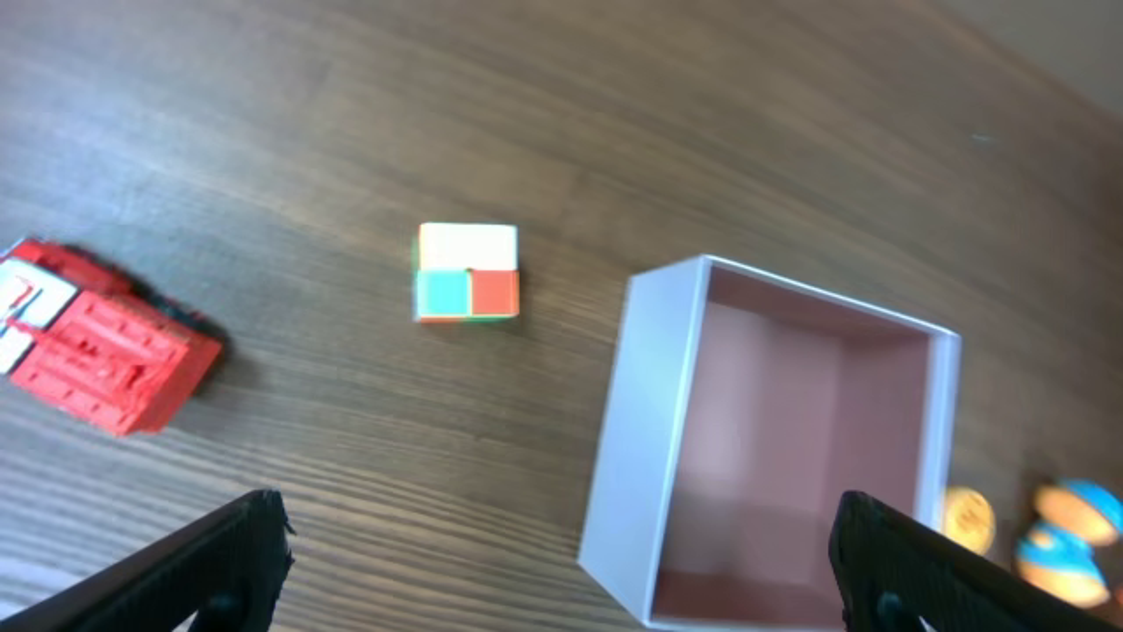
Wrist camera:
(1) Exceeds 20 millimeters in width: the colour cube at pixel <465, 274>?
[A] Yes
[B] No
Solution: A
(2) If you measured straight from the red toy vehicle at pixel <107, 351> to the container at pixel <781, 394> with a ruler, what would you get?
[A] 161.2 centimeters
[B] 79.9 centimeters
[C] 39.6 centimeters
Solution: C
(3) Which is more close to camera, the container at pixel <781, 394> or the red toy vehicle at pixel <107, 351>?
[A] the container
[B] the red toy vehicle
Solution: B
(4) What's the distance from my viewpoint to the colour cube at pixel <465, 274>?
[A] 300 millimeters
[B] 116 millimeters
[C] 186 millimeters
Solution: A
